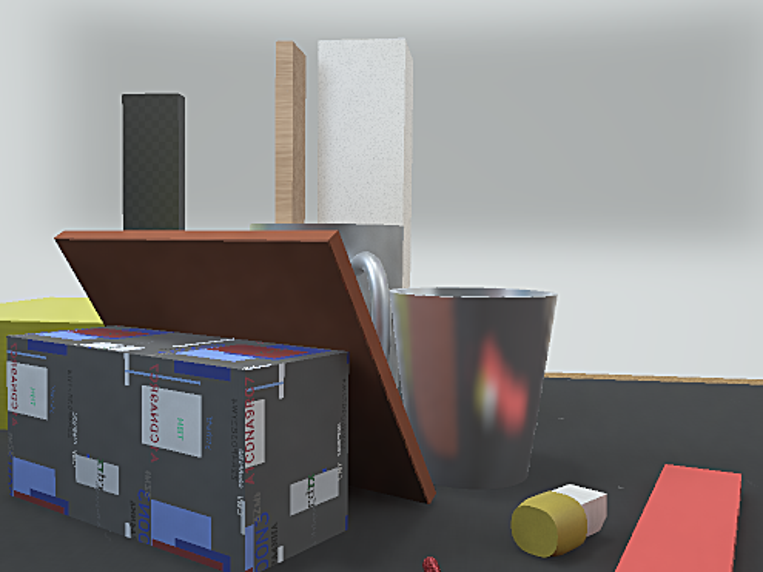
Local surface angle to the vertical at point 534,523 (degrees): 0°
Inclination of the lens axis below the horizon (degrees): 3°
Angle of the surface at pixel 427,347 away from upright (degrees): 8°
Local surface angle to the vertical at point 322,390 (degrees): 0°
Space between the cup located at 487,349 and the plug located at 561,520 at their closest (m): 0.05 meters
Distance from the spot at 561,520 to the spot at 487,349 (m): 0.09 meters
